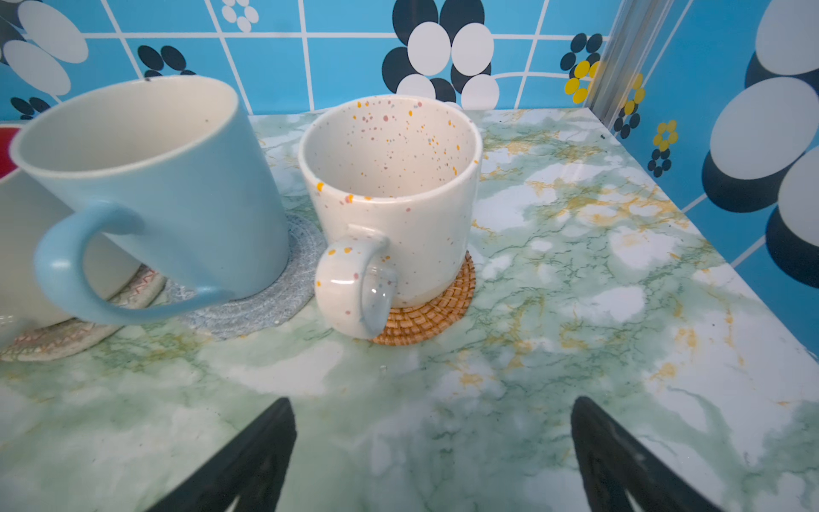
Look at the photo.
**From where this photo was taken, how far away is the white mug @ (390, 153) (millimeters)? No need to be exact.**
around 185 mm

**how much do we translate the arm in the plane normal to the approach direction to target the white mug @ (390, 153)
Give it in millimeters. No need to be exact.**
left: 23 mm / up: 57 mm

